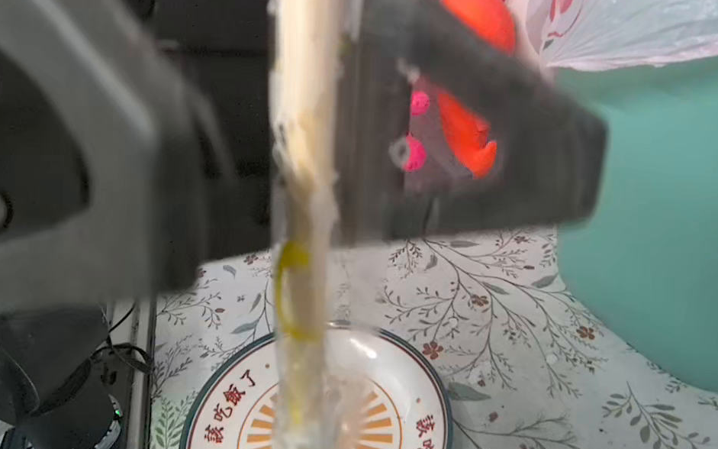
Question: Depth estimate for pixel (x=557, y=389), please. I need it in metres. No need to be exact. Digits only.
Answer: 0.41

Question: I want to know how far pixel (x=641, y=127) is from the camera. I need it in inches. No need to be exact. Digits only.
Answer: 14

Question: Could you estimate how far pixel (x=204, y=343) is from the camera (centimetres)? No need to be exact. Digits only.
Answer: 50

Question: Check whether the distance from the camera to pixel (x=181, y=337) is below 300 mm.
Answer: no

